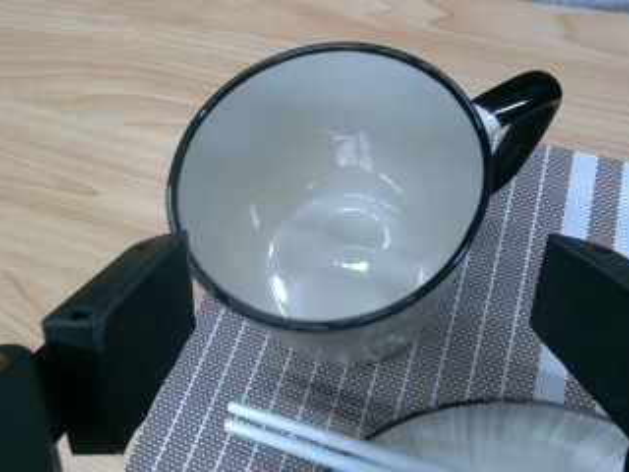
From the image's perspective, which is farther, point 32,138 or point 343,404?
point 32,138

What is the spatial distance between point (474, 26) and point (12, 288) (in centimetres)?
29.7

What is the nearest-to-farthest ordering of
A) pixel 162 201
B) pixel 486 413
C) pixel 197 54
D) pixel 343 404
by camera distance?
pixel 486 413
pixel 343 404
pixel 162 201
pixel 197 54

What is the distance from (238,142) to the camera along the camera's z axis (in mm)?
142

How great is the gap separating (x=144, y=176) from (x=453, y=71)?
184 mm

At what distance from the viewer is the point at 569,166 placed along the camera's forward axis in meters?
0.207

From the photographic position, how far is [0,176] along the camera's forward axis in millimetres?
258

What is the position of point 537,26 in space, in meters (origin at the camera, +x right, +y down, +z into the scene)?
(0.129, -0.121, 0.243)

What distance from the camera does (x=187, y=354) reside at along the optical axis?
0.650 feet

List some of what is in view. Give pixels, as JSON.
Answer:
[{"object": "mug", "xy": [331, 185]}]

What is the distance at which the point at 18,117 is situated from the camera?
27.5 cm

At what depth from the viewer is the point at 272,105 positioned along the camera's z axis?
0.140 metres

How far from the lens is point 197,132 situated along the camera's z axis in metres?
0.130

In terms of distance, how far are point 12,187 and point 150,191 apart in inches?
3.50

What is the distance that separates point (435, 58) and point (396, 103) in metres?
0.133

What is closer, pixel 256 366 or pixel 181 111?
pixel 256 366

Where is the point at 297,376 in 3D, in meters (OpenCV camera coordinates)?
(-0.007, 0.062, 0.187)

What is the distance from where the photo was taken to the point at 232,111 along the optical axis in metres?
0.136
